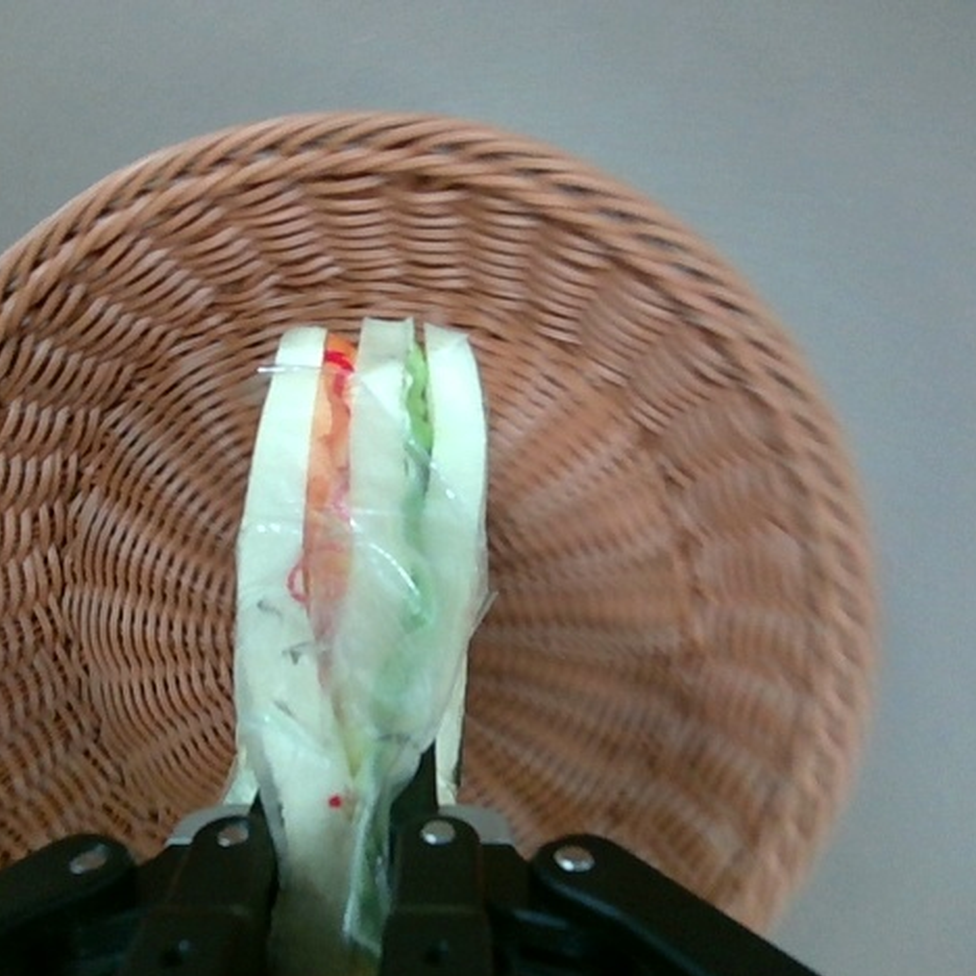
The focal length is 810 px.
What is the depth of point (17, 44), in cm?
27.4
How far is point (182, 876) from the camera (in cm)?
10.8
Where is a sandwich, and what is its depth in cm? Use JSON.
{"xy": [363, 607], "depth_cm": 13.7}
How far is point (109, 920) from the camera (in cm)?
10.5
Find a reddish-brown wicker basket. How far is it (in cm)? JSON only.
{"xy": [61, 543], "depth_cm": 28.4}
